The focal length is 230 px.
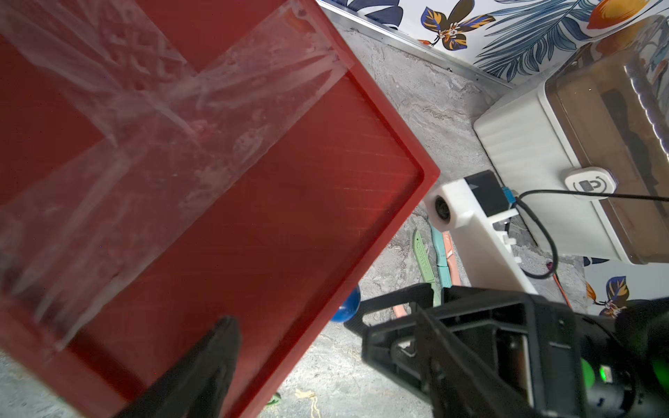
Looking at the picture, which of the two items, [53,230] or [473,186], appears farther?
[473,186]

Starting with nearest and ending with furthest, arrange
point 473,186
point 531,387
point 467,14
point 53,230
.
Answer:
point 53,230
point 531,387
point 473,186
point 467,14

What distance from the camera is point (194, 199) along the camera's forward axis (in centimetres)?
10.3

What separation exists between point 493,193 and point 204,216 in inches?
7.68

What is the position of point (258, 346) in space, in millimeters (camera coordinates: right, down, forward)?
(-32, 63, 105)

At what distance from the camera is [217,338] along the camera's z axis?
0.080 m

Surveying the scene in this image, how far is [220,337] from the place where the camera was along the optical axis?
8.2 cm

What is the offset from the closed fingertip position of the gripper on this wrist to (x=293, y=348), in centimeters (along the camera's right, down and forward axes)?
(-1.6, 1.4, 1.1)

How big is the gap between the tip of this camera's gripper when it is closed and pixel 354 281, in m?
0.033

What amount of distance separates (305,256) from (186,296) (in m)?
0.053

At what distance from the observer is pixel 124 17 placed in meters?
0.101

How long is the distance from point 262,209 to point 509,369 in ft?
0.508

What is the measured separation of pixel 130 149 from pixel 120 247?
0.037m

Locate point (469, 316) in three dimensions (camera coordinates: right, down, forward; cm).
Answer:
(8.1, 6.4, 13.5)

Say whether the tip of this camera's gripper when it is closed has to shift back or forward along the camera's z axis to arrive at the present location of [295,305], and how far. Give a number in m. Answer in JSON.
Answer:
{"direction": "forward", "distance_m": 0.018}

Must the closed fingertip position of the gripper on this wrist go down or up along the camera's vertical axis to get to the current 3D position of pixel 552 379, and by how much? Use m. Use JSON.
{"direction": "down", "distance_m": 0.034}

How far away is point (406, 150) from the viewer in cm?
14.5

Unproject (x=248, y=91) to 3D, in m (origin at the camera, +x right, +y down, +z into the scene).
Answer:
(-0.040, -0.050, 0.116)

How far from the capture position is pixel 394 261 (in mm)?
386

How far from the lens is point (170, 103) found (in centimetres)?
10.4

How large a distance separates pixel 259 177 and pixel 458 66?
567 mm

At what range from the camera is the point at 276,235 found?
0.114 meters

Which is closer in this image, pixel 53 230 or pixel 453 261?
pixel 53 230

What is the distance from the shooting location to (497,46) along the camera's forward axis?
48.2 cm

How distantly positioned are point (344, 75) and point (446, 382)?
0.464 ft

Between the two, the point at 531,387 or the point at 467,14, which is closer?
the point at 531,387

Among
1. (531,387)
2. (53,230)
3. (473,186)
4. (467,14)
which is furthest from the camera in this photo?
(467,14)
